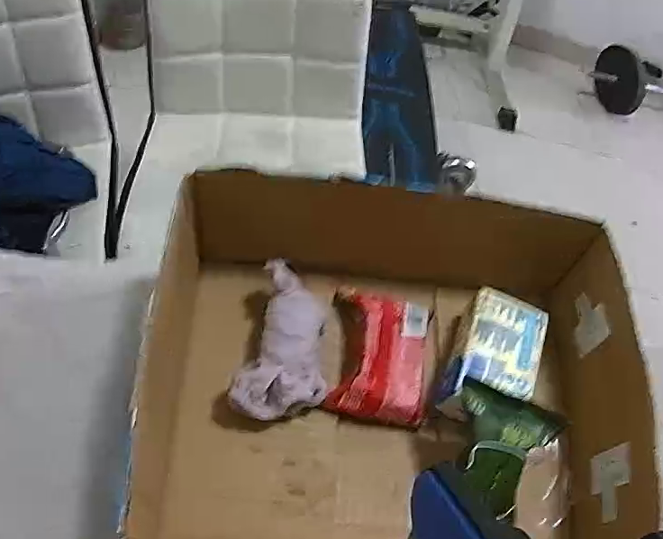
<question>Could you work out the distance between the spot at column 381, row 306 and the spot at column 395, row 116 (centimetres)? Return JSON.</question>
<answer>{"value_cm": 110.8}</answer>
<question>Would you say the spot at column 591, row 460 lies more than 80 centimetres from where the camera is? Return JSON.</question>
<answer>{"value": false}</answer>
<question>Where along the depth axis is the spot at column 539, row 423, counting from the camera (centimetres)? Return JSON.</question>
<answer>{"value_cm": 33.7}</answer>
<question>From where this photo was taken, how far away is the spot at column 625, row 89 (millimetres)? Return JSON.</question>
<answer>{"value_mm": 1777}</answer>
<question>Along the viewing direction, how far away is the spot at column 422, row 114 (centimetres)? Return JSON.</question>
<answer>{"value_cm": 143.7}</answer>
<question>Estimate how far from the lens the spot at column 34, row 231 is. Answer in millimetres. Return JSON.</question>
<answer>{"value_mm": 749}</answer>
